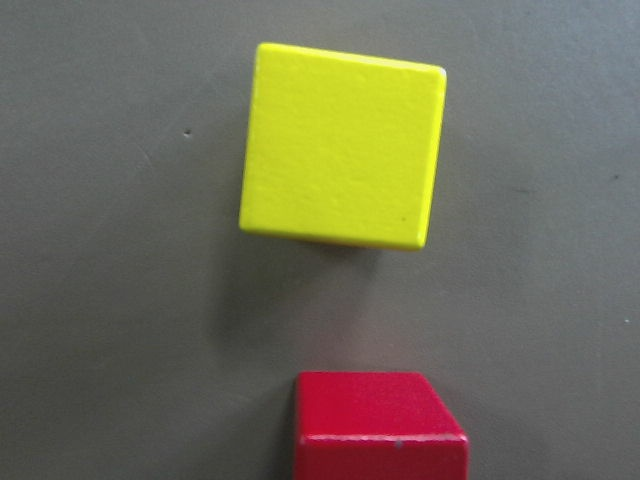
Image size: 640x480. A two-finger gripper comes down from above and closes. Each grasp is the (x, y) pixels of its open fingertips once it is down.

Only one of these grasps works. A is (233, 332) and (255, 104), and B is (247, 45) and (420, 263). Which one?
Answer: B

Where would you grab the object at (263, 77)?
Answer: [[218, 145], [443, 173]]

